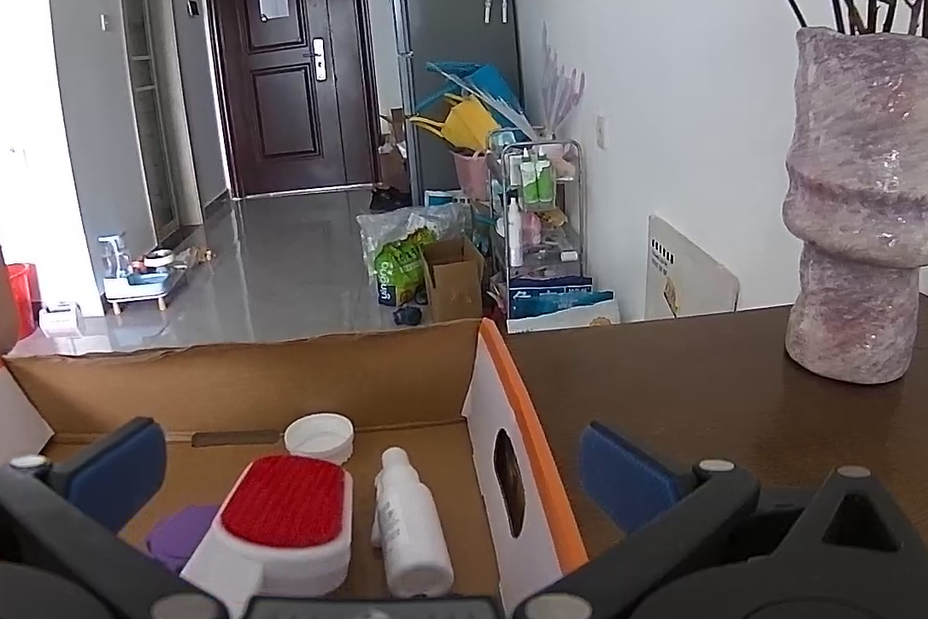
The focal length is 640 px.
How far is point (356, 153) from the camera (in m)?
4.670
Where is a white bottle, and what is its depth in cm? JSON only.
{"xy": [408, 531], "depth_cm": 26.4}
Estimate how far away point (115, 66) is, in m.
2.989
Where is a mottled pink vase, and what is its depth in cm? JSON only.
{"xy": [873, 172], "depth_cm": 30.2}
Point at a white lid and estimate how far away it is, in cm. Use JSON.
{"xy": [318, 434], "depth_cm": 36.6}
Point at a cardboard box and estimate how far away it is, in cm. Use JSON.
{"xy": [450, 264], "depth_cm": 216.1}
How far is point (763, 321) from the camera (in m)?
0.470
